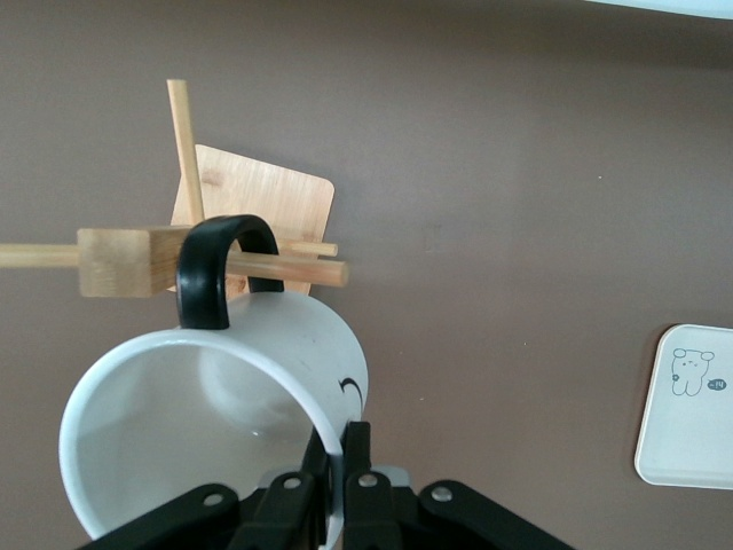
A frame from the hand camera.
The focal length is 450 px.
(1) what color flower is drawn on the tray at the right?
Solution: it's not a flower, it's a cartoon animal
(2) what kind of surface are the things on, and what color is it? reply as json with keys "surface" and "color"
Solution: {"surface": "smooth, flat surface", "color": "grayish brown"}
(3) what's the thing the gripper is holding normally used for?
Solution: drinking from
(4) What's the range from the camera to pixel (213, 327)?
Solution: The camera is 13.8cm from pixel (213, 327).
